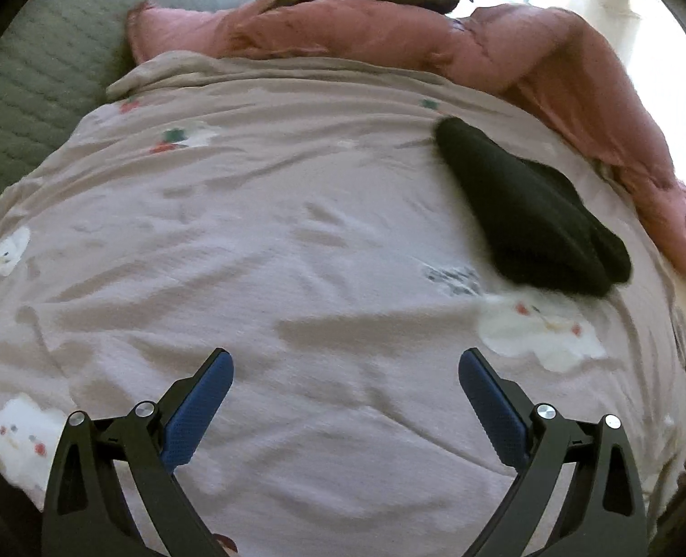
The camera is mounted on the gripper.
Input: How far is the spot at pixel (306,490) from where the picture was taken?
Output: approx. 0.105 m
Input: Report the depth value at the folded black garment at (530,209).
Output: approx. 0.183 m
Input: depth from camera for the spot at pixel (198,307)
Output: approx. 0.158 m
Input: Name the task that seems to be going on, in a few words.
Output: Folding or tidying clothes
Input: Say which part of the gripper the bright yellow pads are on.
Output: The pads are blue, not yellow, and they are on the inner sides of the gripper's finger tips.
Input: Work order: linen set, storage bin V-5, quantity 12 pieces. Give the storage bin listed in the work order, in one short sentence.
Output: The storage bin is V-5.
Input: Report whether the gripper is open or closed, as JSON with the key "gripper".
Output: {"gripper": "open"}
